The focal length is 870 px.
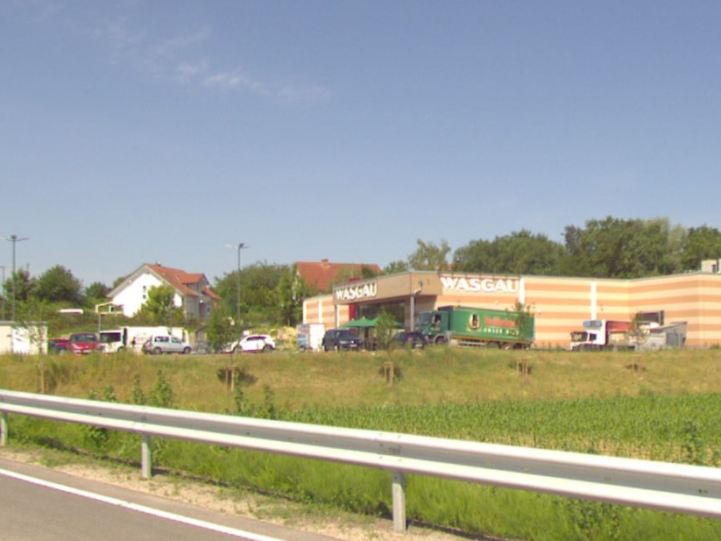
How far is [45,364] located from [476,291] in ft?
128

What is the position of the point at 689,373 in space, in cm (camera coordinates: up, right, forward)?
(-755, 2471, 6399)

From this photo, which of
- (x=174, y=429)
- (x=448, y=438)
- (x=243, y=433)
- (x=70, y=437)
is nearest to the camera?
(x=243, y=433)

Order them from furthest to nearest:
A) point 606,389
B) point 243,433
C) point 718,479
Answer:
1. point 606,389
2. point 718,479
3. point 243,433

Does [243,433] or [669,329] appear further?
[669,329]

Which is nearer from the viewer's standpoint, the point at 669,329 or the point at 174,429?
the point at 174,429

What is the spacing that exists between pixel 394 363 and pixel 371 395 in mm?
4909

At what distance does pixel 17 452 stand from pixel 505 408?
121 feet

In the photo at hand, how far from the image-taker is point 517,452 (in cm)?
2917

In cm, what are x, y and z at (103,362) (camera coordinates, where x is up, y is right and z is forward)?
(-506, -1428, 4951)

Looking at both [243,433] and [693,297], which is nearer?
[243,433]

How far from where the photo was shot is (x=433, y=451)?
1165 inches

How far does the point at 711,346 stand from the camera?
246 ft

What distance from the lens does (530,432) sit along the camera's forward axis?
33850 millimetres

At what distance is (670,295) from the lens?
7803 centimetres

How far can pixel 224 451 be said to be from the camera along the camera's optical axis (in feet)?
33.5

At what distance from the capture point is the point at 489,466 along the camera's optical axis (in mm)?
26006

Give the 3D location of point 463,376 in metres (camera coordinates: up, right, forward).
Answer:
(-6.82, 6.87, 57.06)

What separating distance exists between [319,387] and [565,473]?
29410 mm

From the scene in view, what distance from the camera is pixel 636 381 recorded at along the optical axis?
2395 inches

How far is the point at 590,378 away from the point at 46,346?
35.6 metres

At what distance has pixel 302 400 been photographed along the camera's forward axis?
1977 inches

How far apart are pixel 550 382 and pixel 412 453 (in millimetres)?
31344
